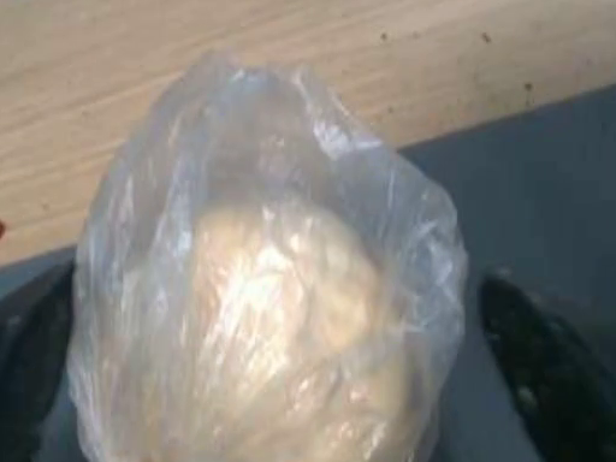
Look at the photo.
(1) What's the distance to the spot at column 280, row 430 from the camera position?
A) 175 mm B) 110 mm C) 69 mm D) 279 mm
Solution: B
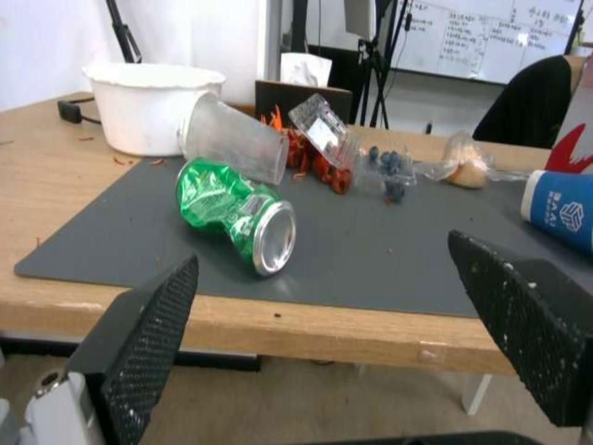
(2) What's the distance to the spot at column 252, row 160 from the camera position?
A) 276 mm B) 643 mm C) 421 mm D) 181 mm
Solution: C
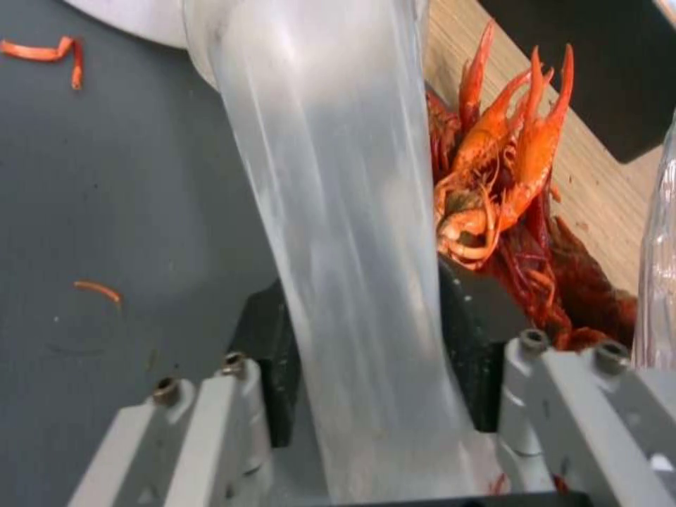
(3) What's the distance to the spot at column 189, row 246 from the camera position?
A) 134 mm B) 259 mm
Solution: A
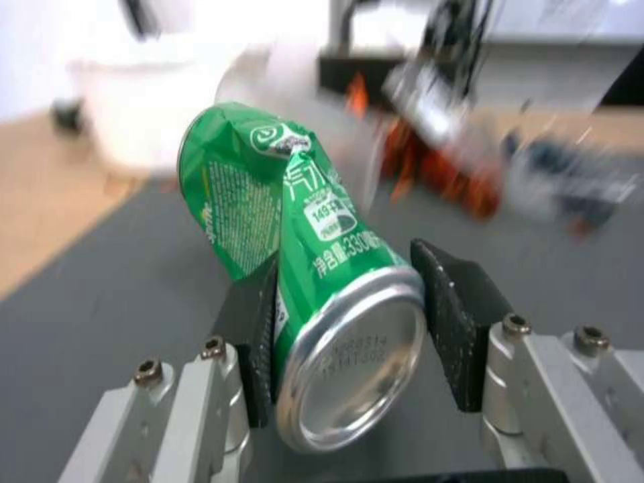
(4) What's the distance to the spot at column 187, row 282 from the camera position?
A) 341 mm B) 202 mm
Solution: B
